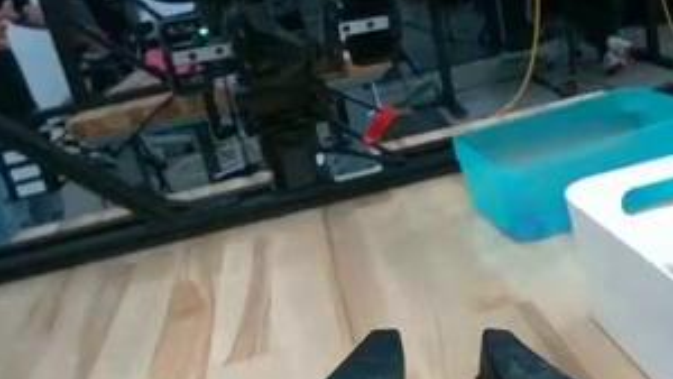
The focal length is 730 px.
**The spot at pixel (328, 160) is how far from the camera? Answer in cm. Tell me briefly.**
The z-distance from the camera to the spot at pixel (328, 160) is 72.3 cm.

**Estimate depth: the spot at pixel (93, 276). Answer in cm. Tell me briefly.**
In camera coordinates, the spot at pixel (93, 276) has a depth of 66.1 cm.

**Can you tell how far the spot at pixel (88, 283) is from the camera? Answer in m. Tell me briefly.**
The spot at pixel (88, 283) has a depth from the camera of 0.646 m.

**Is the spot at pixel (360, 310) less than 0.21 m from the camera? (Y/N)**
N

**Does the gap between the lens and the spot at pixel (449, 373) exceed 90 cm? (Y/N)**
N

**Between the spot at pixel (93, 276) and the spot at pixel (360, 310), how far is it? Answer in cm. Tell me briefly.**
The distance from the spot at pixel (360, 310) to the spot at pixel (93, 276) is 29.4 cm.

